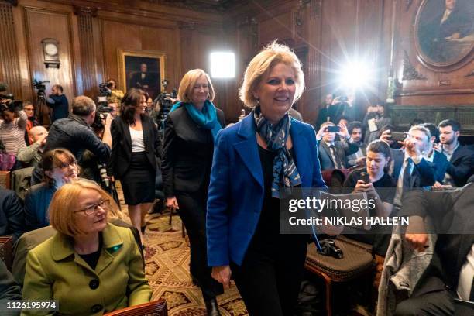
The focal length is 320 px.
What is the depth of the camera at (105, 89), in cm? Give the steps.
Edge pixels: (106, 82), (106, 96)
Physical span ≈ 24.3 cm
Span in the image = 96 - 82 = 14 px
Depth = focal length · physical span / span in the image = 320 · 24.3 / 14 = 555.4 cm
